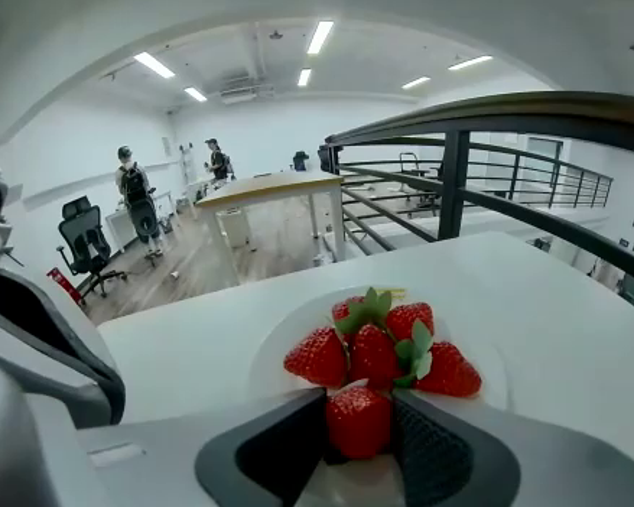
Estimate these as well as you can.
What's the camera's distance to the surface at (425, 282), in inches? 7.6 inches.
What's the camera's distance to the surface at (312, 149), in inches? 232.8 inches.
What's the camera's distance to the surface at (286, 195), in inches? 47.6 inches.
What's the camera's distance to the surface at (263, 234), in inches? 116.3 inches.
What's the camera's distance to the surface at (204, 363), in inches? 5.9 inches.
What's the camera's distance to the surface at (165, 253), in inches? 120.0 inches.
